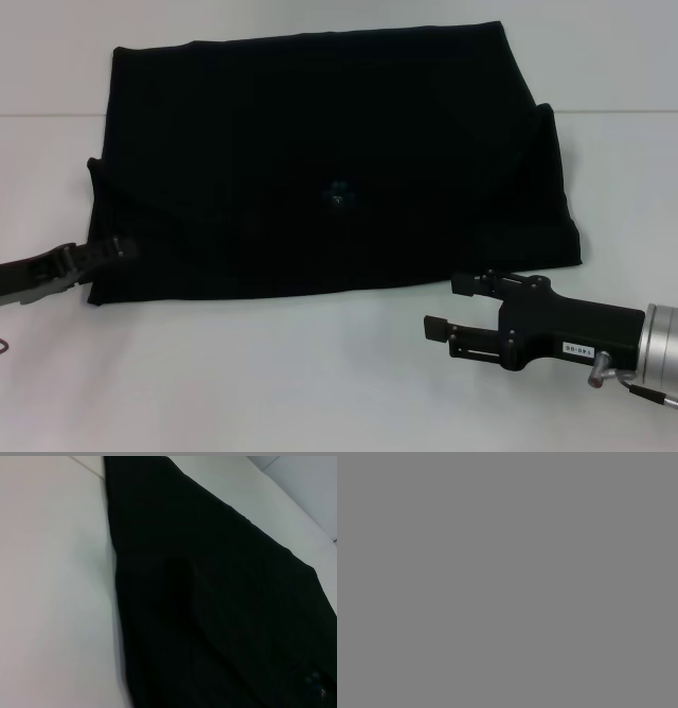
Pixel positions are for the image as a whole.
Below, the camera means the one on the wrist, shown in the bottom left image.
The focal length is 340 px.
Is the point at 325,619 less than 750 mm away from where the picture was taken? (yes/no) yes
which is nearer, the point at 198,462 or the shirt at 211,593 shirt at 211,593
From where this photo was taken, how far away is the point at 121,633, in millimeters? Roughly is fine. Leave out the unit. 230
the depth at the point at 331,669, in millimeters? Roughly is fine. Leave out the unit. 473
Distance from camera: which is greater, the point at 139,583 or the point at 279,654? point at 279,654
